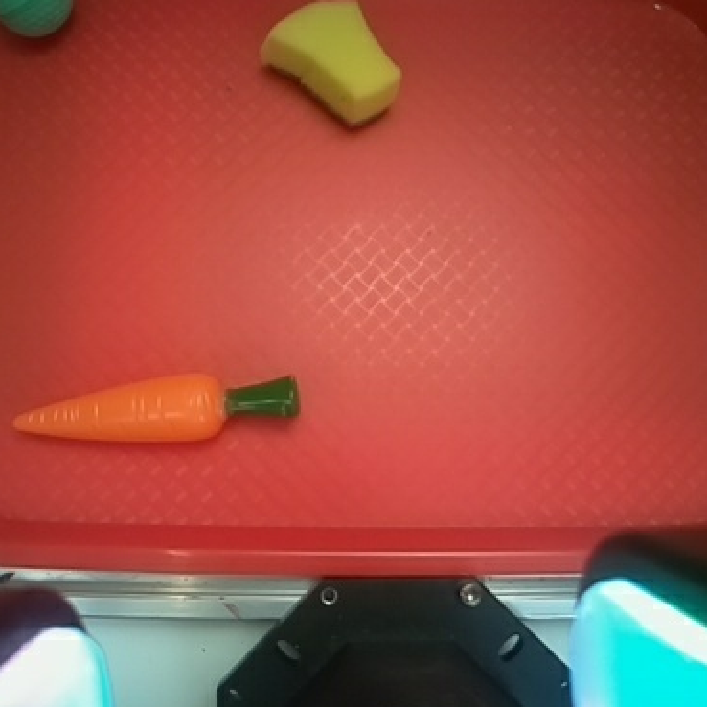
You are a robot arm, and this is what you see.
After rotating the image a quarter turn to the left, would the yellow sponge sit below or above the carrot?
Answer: Above.
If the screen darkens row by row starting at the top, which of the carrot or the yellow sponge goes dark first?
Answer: The yellow sponge.
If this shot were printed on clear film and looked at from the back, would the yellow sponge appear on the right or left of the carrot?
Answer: Left.
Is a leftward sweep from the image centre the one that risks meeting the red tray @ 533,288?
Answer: No.
